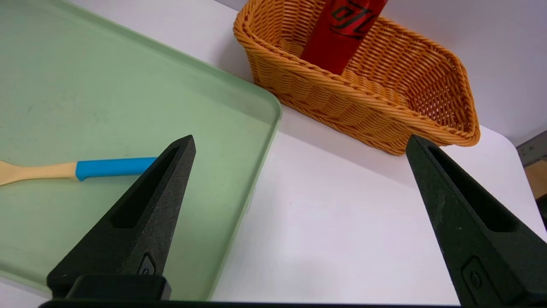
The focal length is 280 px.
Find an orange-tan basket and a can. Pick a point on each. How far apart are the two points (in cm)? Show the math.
Orange-tan basket: at (363, 106), depth: about 29.6 cm
Can: at (341, 29), depth: about 28.7 cm
Offset in the image plane: about 8.3 cm
Depth offset = 29.6 - 28.7 = 0.9 cm
Straight-line distance = sqrt(offset in the image plane^2 + depth offset^2) = sqrt(8.3^2 + 0.9^2) = 8.3 cm
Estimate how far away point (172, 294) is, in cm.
20.9
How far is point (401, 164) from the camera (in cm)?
36.6
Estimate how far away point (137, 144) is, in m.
0.268
